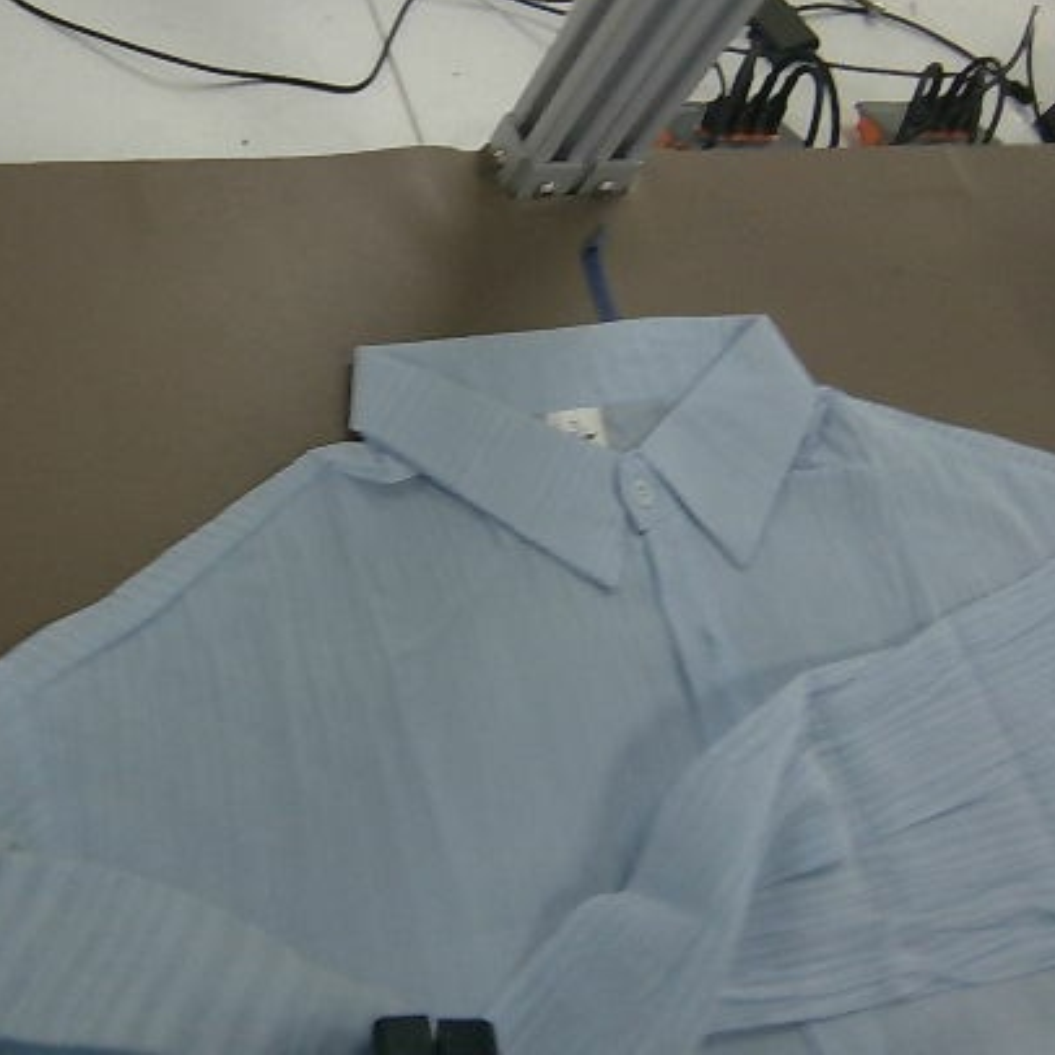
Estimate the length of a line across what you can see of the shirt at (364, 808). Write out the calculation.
Real size ~ 18.2 cm
Edge pixels: (166, 556), (513, 998)
Apparent size = sqrt((513 - 166)**2 + (998 - 556)**2) = 562 px
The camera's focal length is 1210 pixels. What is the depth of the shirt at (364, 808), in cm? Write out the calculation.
Depth = focal length * real size / apparent size = 1210 * 18.2 / 562 = 39.2 cm
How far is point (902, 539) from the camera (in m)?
0.528
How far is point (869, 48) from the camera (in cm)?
89.7
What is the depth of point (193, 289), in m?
0.476
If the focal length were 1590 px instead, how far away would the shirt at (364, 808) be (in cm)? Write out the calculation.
Depth = focal length * real size / apparent size = 1590 * 18.2 / 562 = 51.5 cm
